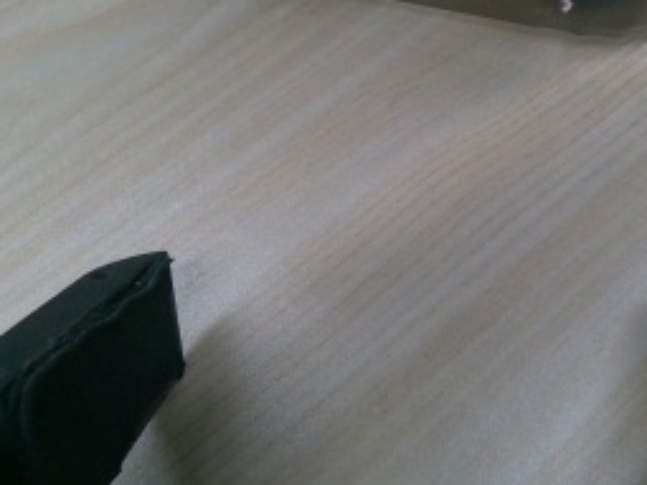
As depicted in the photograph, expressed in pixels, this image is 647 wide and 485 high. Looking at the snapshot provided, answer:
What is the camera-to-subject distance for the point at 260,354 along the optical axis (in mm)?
101

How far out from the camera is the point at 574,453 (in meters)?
0.087

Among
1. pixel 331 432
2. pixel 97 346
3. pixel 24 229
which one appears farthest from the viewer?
pixel 24 229

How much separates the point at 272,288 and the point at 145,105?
55 mm

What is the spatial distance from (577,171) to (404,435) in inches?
2.54

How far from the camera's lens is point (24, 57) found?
142 mm

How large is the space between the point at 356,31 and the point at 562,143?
5.6cm

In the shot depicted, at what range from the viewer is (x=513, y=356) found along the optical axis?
9.5cm

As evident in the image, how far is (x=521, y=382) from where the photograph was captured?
0.305 ft

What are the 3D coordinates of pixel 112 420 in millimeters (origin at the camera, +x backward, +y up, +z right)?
(-73, -22, -26)

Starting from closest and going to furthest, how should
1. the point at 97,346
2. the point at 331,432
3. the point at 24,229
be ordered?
1. the point at 97,346
2. the point at 331,432
3. the point at 24,229

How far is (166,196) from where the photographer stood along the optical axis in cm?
11.9

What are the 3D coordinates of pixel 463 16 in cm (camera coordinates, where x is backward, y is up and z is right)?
(-13.3, 5.6, 3.5)

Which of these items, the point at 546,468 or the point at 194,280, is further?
the point at 194,280

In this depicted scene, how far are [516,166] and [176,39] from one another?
8.7 cm

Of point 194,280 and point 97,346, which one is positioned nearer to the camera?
point 97,346

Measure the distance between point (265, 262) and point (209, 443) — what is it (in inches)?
1.33

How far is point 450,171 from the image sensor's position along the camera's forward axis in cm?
11.4

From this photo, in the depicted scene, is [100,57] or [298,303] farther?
[100,57]

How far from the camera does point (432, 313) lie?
10.1cm

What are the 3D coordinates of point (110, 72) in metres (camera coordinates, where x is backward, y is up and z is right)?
(-0.136, 0.040, -0.049)

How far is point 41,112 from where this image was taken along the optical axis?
0.133m

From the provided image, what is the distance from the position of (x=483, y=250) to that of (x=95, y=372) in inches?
2.74
